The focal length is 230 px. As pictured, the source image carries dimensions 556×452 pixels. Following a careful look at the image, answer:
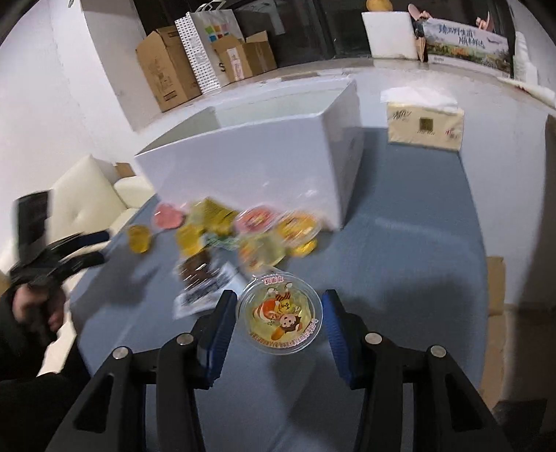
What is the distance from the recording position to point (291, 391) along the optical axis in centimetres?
12.6

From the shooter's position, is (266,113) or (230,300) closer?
(230,300)

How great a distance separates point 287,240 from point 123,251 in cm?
30.0

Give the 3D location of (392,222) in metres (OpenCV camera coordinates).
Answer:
(0.117, -0.005, 0.210)

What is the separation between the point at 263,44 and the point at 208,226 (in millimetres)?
943

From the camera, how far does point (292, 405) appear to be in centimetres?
11.7

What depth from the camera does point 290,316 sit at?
112mm

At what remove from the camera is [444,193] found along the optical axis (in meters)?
0.217

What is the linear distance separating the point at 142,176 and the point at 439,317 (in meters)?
1.245

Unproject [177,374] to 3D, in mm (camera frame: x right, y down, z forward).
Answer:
(-32, 47, 55)

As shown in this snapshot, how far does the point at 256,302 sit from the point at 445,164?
0.325 meters

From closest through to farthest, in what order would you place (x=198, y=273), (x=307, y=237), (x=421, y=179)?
1. (x=307, y=237)
2. (x=198, y=273)
3. (x=421, y=179)

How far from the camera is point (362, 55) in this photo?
68.6 centimetres

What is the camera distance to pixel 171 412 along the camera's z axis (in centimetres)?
3.9

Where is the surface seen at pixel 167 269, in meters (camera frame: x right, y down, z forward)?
(-0.137, 0.053, 0.252)

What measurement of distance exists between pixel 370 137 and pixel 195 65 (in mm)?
802

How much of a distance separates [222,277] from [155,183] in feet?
0.638

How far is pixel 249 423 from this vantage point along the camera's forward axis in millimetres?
112

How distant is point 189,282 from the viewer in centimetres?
21.3

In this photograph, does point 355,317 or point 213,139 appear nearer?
point 355,317

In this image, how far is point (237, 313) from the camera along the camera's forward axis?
0.113 metres

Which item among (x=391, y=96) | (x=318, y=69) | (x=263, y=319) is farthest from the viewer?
(x=318, y=69)

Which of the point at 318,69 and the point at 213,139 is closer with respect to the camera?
the point at 213,139
